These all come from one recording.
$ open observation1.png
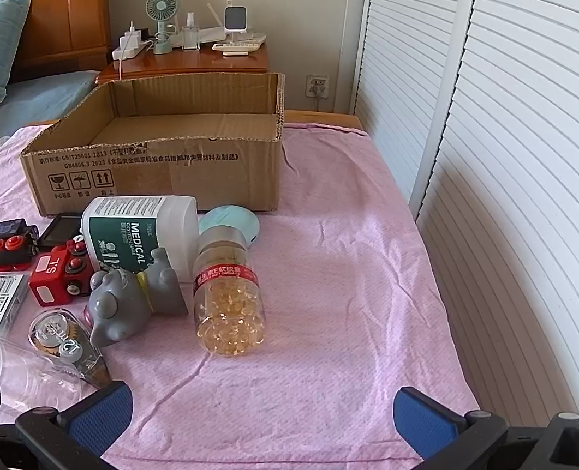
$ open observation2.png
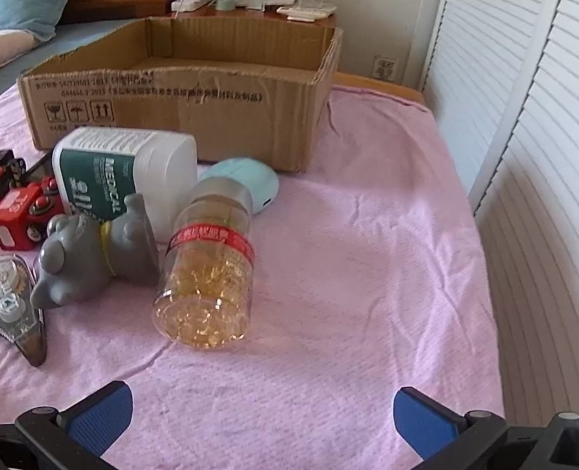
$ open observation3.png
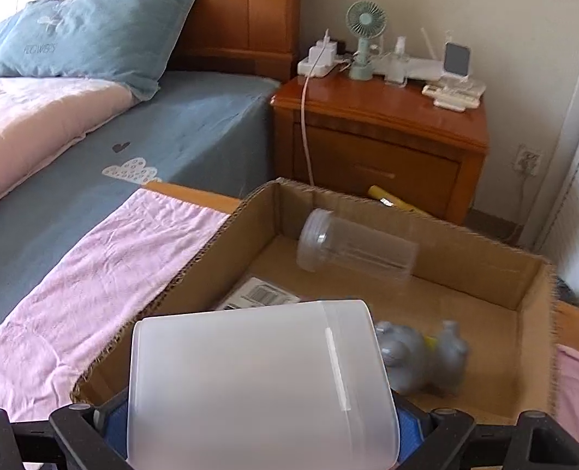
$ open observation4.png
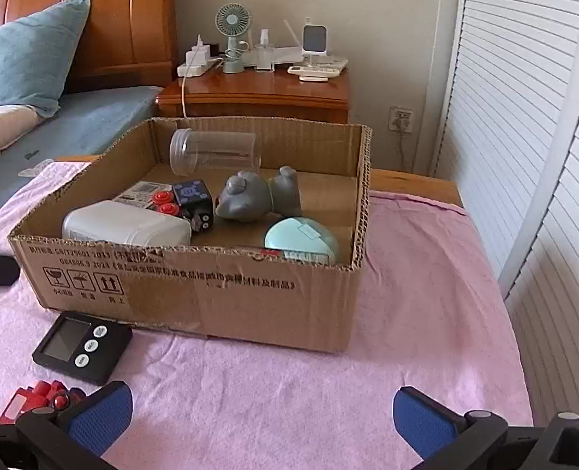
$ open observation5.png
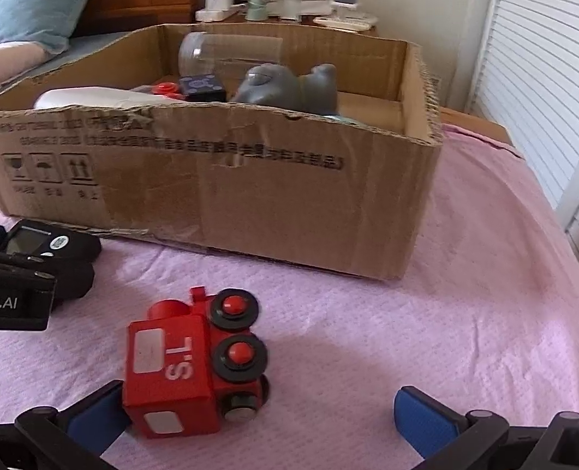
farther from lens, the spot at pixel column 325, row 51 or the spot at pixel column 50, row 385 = the spot at pixel column 325, row 51
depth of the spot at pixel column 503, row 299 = 19.4 cm
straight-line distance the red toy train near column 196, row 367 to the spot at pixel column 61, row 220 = 14.5 cm
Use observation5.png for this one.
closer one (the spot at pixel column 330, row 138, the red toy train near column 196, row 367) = the red toy train near column 196, row 367
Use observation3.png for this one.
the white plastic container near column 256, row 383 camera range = 10.0 cm
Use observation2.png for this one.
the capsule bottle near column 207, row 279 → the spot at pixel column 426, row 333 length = 12.2 cm
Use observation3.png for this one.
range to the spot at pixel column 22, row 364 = 28.0 cm
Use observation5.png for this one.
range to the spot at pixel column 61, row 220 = 21.1 cm
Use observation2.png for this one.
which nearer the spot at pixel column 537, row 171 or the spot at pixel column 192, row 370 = the spot at pixel column 192, row 370
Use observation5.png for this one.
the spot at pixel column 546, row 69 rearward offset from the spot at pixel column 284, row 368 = 49.9 cm
